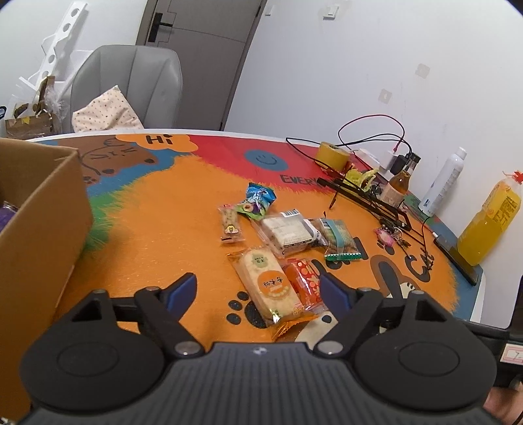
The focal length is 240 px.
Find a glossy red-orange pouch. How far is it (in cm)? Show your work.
Location: (302, 282)
Opposite edges: (293, 258), (320, 305)
Span in pixels = √((320 - 293)² + (305 - 258)²) = 54 px
True span ≈ 5.7 cm
Distance = focal length × true span / span in pixels = 240 × 5.7 / 54 = 25.3 cm
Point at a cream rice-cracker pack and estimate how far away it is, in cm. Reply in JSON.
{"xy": [268, 286], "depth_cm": 22.0}
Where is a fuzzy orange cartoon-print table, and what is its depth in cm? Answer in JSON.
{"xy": [157, 229], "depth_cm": 26.3}
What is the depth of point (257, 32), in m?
1.539
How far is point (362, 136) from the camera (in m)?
0.932
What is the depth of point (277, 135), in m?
1.437
